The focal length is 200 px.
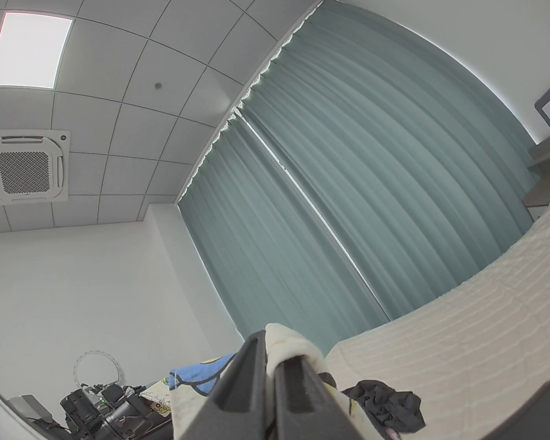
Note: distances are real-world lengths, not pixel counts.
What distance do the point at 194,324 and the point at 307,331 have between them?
1304mm

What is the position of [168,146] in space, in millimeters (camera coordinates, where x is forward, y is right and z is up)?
(2084, -1216, 854)

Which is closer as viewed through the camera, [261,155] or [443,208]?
[443,208]

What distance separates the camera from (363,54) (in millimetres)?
1341

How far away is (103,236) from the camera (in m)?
2.196

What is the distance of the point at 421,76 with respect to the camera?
112.9 cm

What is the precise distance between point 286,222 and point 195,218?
1485mm

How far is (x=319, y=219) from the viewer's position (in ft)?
5.480

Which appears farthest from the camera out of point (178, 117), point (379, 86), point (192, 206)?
point (192, 206)

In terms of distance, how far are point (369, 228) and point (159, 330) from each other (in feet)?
8.179

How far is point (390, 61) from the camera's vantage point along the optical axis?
123.6 centimetres

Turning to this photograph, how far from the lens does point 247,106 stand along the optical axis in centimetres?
208.0

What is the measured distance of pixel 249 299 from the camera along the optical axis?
7.149 ft

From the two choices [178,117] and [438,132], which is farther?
[178,117]

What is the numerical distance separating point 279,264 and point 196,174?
1712 millimetres

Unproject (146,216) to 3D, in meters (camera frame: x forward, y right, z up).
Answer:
(2.695, -1.919, 0.059)

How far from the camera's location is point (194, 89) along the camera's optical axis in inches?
67.84

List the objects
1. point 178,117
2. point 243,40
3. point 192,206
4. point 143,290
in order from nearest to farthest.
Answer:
point 243,40, point 178,117, point 143,290, point 192,206

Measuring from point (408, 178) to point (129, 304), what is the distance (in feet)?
9.945

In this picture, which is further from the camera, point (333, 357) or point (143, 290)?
point (143, 290)

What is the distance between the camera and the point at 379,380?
64.1cm

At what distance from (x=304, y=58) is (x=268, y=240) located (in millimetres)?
1812

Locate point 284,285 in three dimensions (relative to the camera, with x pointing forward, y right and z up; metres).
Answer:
(1.899, 0.091, -0.630)
